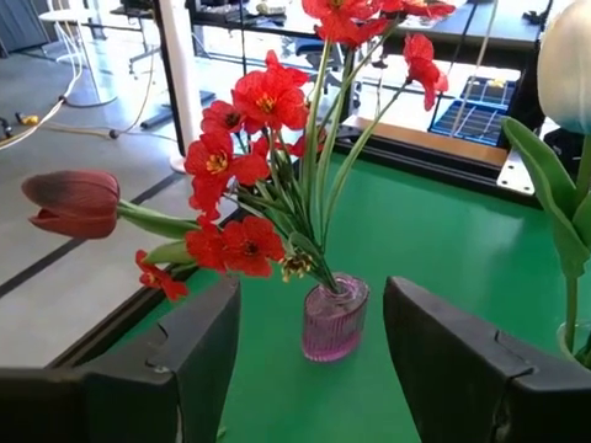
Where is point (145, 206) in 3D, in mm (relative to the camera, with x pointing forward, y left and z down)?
(1992, 766, -79)

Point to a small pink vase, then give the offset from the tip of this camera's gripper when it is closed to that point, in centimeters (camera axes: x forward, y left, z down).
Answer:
[335, 319], offset (24.2, -3.2, 6.6)

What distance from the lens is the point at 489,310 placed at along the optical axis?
449 mm

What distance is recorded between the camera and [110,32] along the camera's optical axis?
13.399ft

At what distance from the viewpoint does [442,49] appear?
86.8 cm

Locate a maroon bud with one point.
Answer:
(74, 203)

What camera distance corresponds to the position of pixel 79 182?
0.656 ft

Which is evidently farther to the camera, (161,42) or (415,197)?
(161,42)

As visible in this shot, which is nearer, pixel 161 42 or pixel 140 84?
pixel 161 42

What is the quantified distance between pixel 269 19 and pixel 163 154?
39.80 inches

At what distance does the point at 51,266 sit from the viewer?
1.638 metres

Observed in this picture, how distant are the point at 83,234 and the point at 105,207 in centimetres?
1.9

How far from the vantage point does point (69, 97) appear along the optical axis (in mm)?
3111

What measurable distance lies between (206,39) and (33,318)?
2.927m

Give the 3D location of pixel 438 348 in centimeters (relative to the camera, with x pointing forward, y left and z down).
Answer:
(7.5, -2.6, 2.3)

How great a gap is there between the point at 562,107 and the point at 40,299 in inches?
69.66

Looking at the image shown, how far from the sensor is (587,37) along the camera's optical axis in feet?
0.435

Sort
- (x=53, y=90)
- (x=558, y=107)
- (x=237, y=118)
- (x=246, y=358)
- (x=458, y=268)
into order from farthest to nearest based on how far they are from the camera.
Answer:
(x=53, y=90), (x=458, y=268), (x=246, y=358), (x=237, y=118), (x=558, y=107)

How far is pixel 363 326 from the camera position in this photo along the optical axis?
426 millimetres
